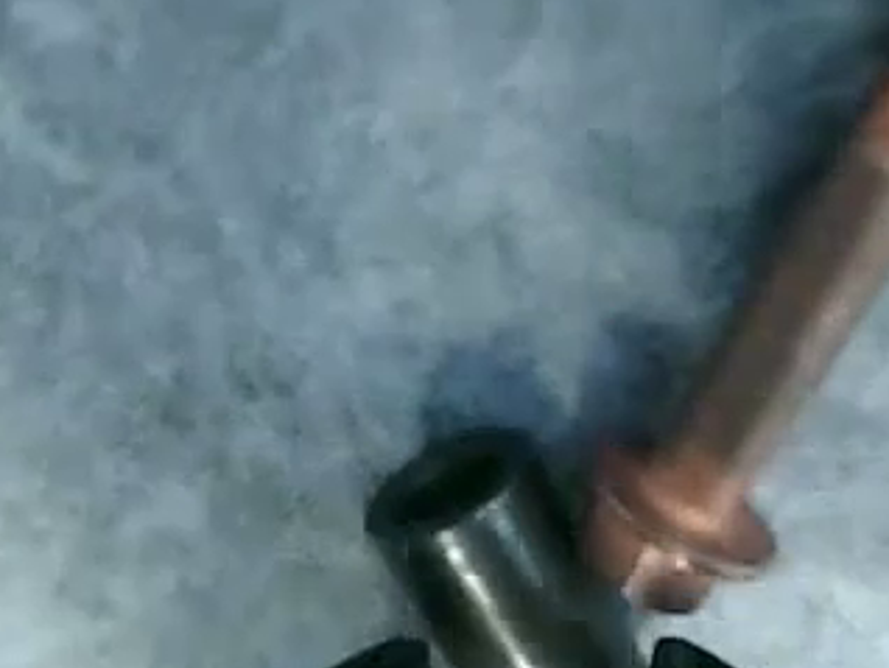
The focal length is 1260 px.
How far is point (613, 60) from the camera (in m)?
0.110
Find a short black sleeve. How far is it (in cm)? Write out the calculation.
Position in the image: (515, 596)
Endpoints: (443, 655), (590, 568)
Size in the image = sqrt((590 - 443)^2 + (655 - 568)^2) = 171 px
Physical size: about 1.7 cm
Distance = focal length * physical size / size in the image = 1260 * 1.7 / 171 = 12.5 cm
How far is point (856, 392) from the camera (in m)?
0.124
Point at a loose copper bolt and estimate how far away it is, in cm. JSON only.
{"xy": [865, 236], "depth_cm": 11.1}
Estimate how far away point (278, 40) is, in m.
0.111
